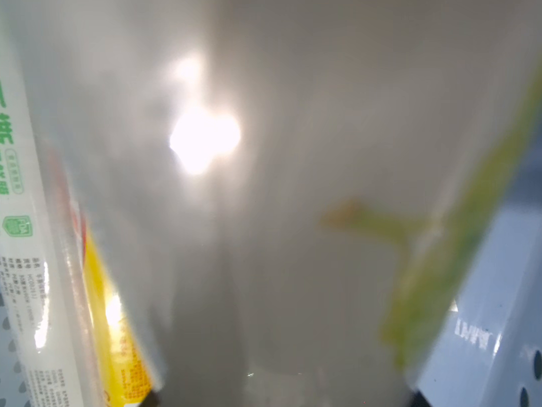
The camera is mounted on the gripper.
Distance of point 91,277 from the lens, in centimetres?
14.3

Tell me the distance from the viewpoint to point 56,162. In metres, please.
0.130

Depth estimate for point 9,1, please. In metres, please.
0.112

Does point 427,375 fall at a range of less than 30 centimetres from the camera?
Yes.

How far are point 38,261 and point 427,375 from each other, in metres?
0.173

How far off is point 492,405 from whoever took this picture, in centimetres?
14.4

